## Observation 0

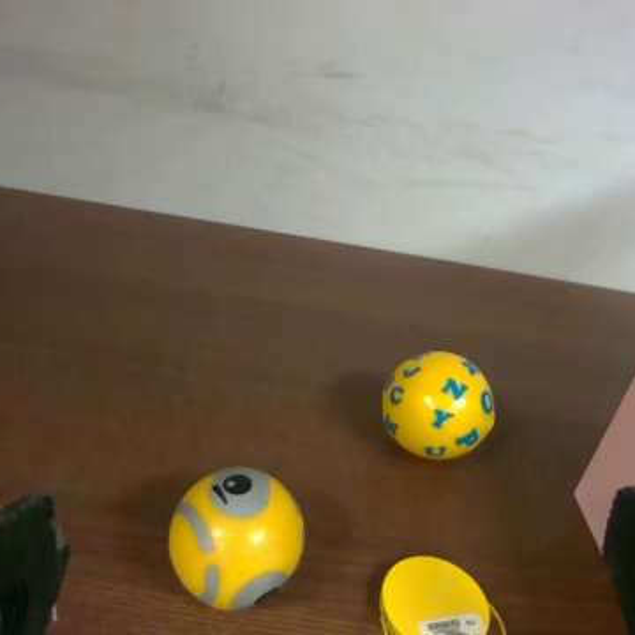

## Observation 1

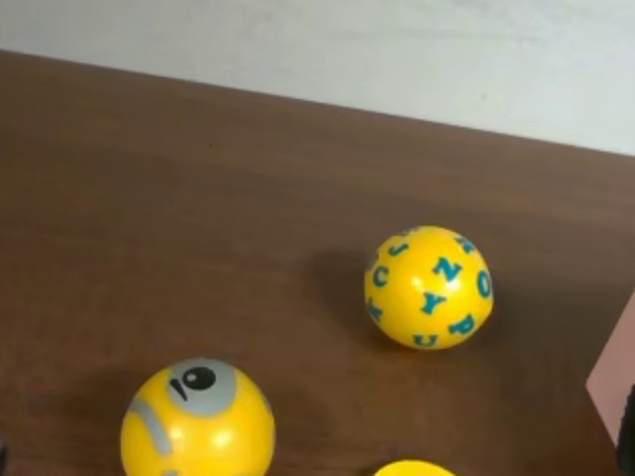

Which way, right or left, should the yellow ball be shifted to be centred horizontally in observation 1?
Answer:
left
